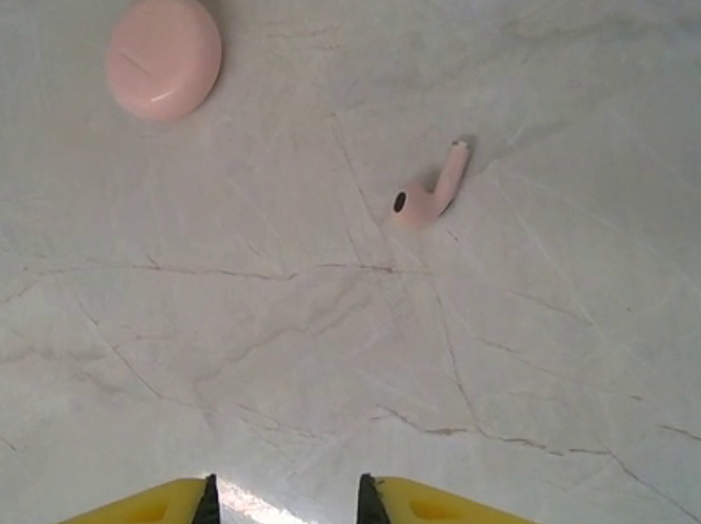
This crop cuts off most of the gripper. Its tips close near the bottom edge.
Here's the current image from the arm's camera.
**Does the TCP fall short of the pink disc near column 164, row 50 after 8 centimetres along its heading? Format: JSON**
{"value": true}

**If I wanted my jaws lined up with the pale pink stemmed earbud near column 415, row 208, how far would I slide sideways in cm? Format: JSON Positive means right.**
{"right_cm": 4.0}

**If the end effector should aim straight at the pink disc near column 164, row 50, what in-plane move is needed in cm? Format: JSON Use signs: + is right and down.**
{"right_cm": -4.4, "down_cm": -3.7}

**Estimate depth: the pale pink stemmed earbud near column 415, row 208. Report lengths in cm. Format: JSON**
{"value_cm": 20.0}

